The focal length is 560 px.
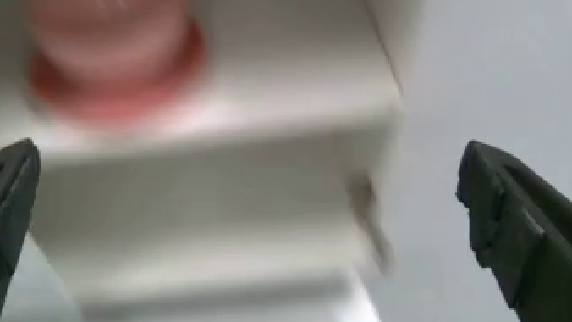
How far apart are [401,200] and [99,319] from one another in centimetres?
48.2

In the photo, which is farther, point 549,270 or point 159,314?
point 159,314

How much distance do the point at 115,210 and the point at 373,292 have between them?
0.35 meters

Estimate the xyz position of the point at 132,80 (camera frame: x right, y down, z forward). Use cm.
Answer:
(-13.3, -6.9, 46.5)

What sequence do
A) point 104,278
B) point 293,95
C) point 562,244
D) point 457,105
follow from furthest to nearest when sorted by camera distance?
point 104,278 > point 293,95 > point 457,105 > point 562,244

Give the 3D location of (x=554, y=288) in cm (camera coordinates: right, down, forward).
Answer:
(4.2, 2.0, 9.3)

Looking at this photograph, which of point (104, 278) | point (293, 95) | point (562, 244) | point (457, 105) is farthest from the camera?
point (104, 278)

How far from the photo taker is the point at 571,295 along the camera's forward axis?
89 mm

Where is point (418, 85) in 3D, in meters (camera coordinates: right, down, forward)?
(0.097, -0.056, 0.430)

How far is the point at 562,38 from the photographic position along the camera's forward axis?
0.28 m

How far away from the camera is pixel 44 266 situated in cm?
57.6

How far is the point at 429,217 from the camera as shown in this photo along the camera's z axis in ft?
1.53

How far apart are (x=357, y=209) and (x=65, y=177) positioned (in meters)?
0.41

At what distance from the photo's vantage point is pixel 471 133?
14.77 inches

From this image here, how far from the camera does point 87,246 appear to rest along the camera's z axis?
694mm

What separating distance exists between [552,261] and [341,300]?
27.93 inches

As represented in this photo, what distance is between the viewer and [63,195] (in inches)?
28.95

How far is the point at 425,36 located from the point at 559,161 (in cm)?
13.9

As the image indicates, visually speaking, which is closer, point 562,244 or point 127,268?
point 562,244

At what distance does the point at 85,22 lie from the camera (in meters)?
0.48

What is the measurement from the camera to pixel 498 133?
34.6 centimetres

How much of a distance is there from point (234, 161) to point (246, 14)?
10.50 inches

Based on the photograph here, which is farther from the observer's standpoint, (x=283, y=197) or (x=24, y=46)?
(x=283, y=197)
